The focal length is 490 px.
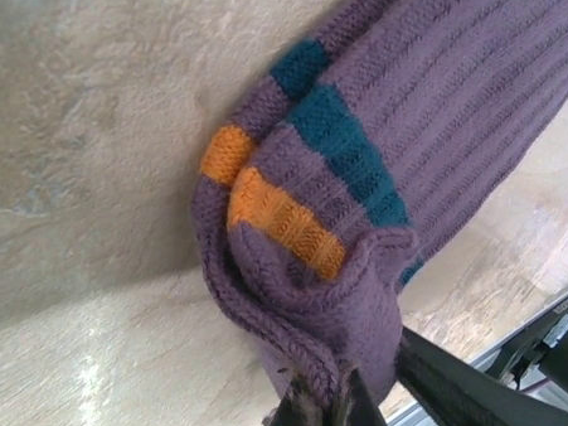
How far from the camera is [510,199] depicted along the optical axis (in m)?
0.197

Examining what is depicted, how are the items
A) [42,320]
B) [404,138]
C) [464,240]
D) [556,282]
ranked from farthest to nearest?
[556,282], [464,240], [404,138], [42,320]

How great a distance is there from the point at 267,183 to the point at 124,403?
0.209ft

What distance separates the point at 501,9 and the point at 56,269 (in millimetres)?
105

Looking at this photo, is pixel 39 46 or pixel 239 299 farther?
pixel 239 299

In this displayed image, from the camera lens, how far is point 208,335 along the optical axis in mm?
119

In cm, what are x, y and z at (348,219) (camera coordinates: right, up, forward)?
(1.3, -0.1, 9.9)

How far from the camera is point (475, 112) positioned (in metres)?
0.121

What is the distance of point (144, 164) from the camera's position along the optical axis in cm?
8.1

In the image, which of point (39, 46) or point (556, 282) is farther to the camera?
point (556, 282)

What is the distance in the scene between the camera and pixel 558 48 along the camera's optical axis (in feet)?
0.423

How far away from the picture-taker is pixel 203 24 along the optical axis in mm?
74

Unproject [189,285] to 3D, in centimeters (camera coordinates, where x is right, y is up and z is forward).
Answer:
(-2.0, -1.5, 10.4)

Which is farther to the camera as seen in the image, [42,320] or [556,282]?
[556,282]

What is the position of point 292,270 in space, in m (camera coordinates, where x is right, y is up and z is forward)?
(0.002, -0.011, 0.094)

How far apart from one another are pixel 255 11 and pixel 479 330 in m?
0.266

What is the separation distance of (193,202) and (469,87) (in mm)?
71

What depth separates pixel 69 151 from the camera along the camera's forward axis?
72 millimetres

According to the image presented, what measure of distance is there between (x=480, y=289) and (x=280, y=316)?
0.186 metres

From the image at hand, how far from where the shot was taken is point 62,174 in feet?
0.241

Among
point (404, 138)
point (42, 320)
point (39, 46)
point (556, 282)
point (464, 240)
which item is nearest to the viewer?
point (39, 46)

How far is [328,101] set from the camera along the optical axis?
89 millimetres

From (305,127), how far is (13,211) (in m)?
0.048
